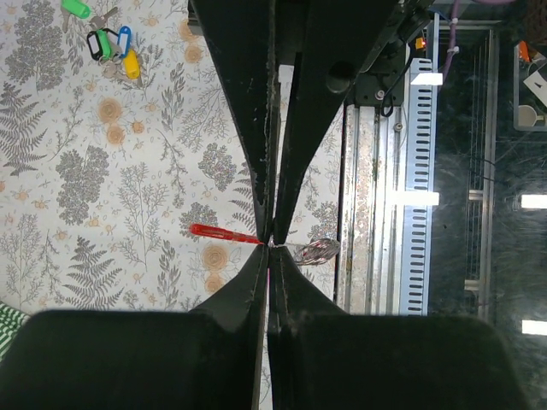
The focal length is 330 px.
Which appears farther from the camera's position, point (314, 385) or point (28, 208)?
point (28, 208)

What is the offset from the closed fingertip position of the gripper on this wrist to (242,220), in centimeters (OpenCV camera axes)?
(-4.6, -0.2, 35.3)

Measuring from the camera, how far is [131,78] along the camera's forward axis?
1.717 ft

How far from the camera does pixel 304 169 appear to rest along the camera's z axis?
0.381ft

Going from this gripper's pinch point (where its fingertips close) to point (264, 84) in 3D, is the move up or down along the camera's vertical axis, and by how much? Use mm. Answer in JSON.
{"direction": "up", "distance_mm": 54}

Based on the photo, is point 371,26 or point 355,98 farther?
point 355,98

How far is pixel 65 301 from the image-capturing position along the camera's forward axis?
52.1cm

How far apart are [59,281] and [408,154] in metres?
0.574

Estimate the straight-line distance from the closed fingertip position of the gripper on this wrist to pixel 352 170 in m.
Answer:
0.370

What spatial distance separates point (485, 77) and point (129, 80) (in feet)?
1.778

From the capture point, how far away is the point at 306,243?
1.618ft

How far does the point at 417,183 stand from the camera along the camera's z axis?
48.2 cm

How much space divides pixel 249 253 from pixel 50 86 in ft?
1.389

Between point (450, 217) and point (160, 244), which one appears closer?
point (450, 217)

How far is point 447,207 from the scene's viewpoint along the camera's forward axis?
477 millimetres

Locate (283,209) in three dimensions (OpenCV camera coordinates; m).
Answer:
(0.003, 0.000, 0.129)

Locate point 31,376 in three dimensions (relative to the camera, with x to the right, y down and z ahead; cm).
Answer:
(-2.2, 1.5, 3.0)

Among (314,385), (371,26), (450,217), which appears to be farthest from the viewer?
(450,217)

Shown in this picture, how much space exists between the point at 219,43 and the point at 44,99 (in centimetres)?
59.4

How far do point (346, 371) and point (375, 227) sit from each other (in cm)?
47.6

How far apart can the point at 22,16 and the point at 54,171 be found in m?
0.264

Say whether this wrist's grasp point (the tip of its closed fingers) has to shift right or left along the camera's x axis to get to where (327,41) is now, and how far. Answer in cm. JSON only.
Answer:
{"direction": "right", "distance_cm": 1.7}

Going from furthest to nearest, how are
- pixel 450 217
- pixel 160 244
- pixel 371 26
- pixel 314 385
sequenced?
pixel 160 244, pixel 450 217, pixel 371 26, pixel 314 385

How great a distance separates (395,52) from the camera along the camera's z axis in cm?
47.0

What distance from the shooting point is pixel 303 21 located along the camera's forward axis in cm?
8.1

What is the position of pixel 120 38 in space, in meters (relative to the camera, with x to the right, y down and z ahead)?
(-0.243, -0.270, 0.517)

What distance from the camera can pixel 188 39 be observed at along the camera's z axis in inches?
20.42
